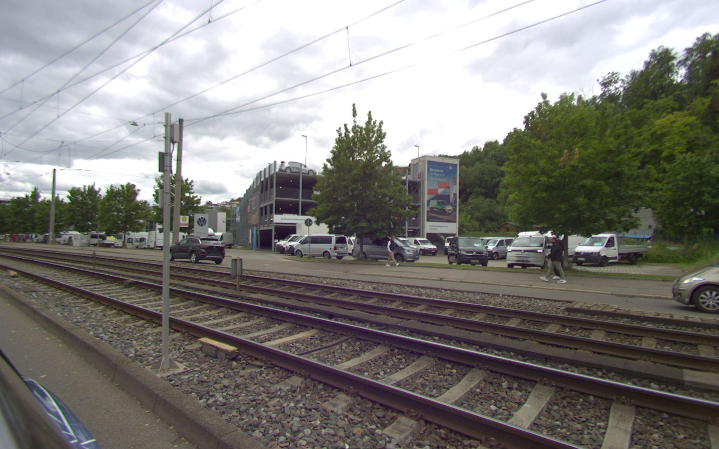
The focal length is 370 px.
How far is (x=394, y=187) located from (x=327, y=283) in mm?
14630

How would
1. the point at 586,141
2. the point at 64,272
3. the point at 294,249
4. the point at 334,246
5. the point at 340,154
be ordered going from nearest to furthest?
the point at 64,272, the point at 586,141, the point at 340,154, the point at 334,246, the point at 294,249

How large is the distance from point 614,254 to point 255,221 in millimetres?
37622

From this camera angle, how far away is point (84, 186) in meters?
52.7

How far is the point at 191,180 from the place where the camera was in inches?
1571

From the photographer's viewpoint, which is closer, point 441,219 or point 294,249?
point 294,249

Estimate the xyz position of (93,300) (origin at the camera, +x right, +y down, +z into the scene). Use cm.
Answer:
(-568, 163, 815)

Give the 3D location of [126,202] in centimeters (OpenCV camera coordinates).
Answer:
(-2755, -243, 4535)

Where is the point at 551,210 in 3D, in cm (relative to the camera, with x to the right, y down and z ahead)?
(916, -59, 1736)

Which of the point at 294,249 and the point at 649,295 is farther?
the point at 294,249

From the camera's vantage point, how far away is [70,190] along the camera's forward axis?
51873 mm

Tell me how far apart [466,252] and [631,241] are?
20.6m

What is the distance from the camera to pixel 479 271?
58.9ft

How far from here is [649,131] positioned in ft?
53.7

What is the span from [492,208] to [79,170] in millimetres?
51852

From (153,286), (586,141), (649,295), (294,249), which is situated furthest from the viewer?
(294,249)

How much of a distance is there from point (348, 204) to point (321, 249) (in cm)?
875

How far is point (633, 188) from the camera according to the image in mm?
16229

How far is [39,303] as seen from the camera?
7.10m

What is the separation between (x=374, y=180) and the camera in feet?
78.1

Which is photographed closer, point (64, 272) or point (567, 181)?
point (64, 272)

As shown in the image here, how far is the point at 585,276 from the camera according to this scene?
15.6 metres

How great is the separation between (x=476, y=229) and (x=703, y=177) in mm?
27374
